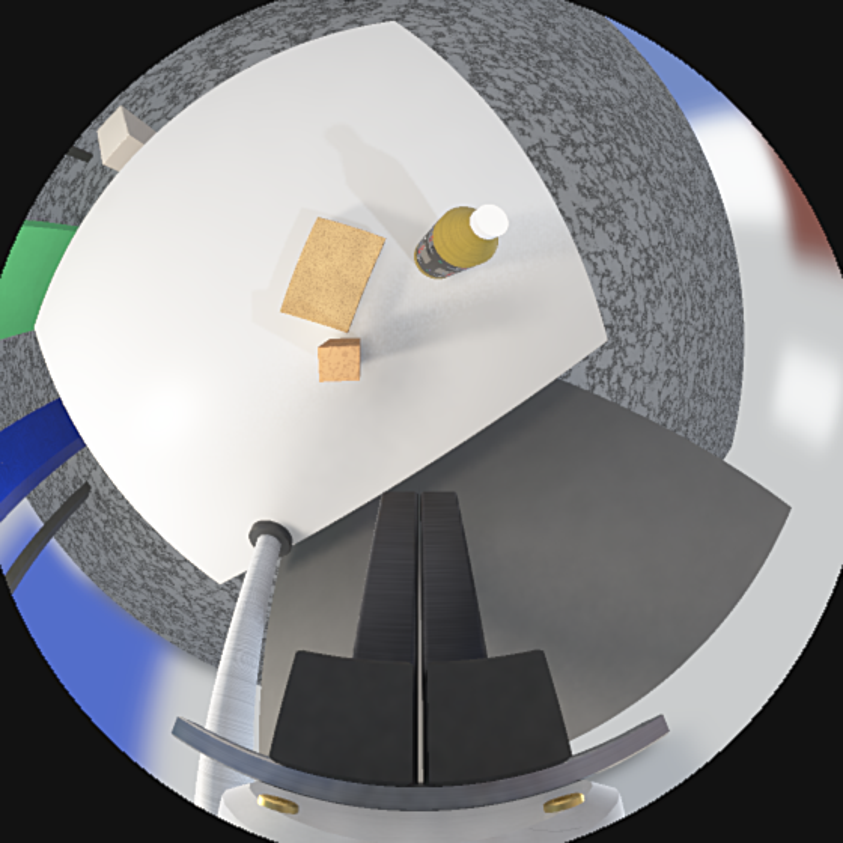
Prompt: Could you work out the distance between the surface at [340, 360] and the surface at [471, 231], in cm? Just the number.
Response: 17.9

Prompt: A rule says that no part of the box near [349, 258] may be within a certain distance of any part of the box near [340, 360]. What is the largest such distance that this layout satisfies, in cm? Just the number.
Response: 0.9

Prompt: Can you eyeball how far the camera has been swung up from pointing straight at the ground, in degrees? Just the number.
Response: 25

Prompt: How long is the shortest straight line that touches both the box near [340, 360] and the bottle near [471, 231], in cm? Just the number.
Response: 12.7

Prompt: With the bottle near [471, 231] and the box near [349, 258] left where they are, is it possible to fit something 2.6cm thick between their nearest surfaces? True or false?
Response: true

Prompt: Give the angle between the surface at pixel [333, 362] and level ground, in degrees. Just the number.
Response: 0

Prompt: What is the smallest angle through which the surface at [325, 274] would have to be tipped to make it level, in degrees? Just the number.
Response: 0

